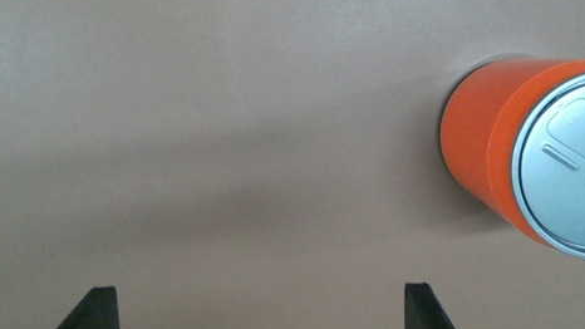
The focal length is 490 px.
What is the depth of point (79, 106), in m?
0.632
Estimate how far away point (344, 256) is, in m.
0.643
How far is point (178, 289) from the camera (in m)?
0.658
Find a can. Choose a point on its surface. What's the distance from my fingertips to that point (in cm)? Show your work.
Where the fingertips would meet: pixel (262, 291), depth ~ 16.4 cm
Can: pixel (574, 147), depth ~ 40.8 cm
Forward = object depth - fingertip depth = 40.8 - 16.4 = 24.4 cm
Right of the fingertips ~ 24.8 cm
Down from the fingertips ~ -3.2 cm
Distance = sqrt(forward**2 + right**2 + down**2) = sqrt(24.4**2 + 24.8**2 + (-3.2)**2) = 34.9 cm
